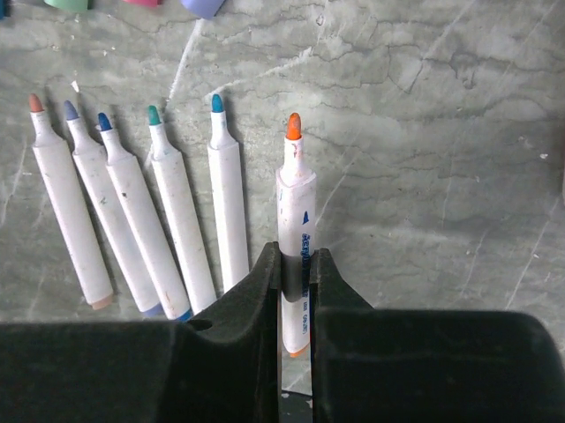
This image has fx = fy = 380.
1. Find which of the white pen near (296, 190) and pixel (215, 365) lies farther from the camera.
white pen near (296, 190)
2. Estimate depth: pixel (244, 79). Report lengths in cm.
14.5
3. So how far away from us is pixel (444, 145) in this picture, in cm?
14.1
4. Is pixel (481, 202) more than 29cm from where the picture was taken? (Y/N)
N
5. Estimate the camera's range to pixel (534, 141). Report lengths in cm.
13.3
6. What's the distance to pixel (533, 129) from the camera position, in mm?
131
